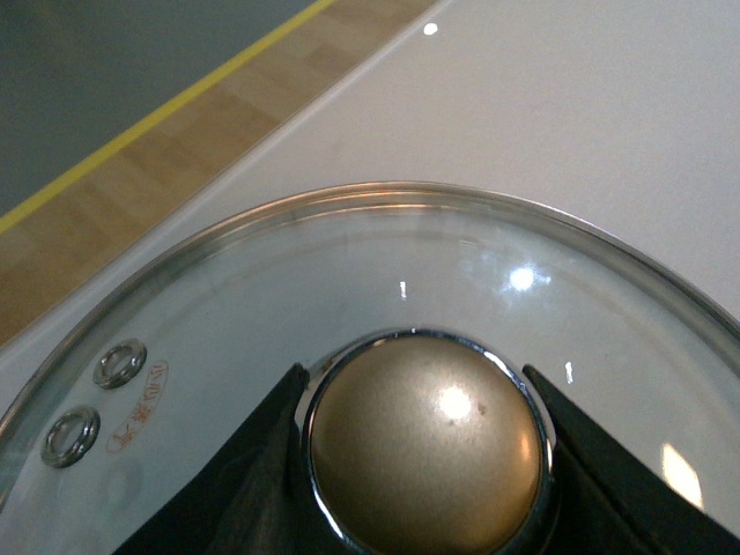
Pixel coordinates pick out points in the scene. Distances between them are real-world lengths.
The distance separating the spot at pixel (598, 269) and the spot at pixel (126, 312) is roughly 17.3 centimetres.
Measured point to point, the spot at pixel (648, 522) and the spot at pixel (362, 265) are 13.0 centimetres apart.
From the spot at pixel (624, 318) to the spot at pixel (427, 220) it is 8.0 centimetres.
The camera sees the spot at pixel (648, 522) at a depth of 6.0 centimetres.
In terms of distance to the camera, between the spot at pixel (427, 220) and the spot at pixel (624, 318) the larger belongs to the spot at pixel (427, 220).
